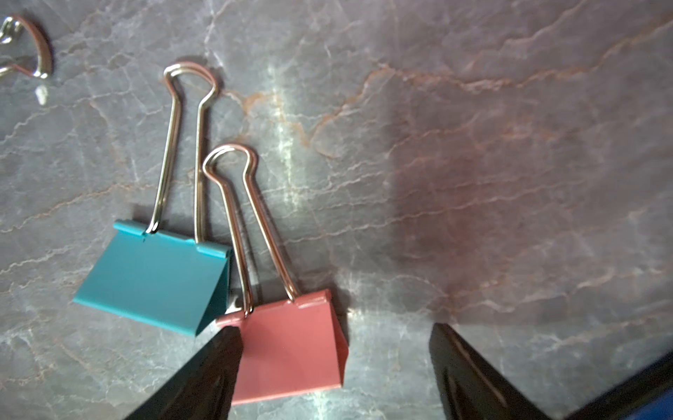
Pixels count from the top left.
Is the pink clip at 291,349 left or right of the robot hand?
Options: left | right
Answer: left
